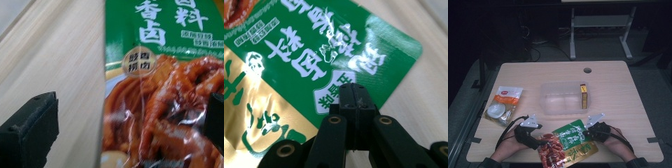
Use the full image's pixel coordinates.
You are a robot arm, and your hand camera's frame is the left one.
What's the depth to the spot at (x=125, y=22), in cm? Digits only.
16.8
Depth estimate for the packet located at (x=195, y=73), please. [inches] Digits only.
5.7
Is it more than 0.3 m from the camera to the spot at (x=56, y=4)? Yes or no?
no
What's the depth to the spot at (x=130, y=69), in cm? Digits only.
14.8
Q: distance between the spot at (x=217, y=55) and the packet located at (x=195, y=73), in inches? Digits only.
1.1
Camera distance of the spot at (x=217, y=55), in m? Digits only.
0.154
